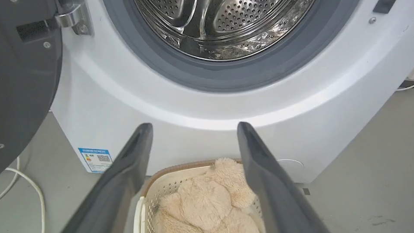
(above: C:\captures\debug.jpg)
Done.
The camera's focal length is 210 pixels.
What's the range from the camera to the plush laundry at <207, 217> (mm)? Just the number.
403

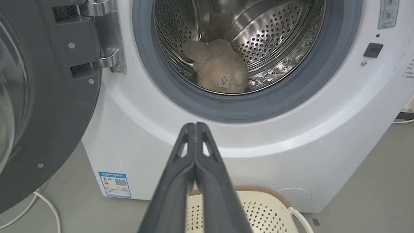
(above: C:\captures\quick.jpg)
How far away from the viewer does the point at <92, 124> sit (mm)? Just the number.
411

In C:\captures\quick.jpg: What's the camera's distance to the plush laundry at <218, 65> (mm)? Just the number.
548

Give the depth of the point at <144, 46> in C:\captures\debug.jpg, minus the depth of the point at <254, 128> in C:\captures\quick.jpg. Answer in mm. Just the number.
-117

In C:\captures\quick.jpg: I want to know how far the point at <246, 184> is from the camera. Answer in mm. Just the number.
509

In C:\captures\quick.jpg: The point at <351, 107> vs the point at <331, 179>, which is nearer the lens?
point at <351, 107>

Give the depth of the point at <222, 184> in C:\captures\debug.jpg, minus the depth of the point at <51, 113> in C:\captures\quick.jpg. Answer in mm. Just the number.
173

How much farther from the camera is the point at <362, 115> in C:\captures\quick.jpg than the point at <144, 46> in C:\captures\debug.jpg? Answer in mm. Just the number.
62

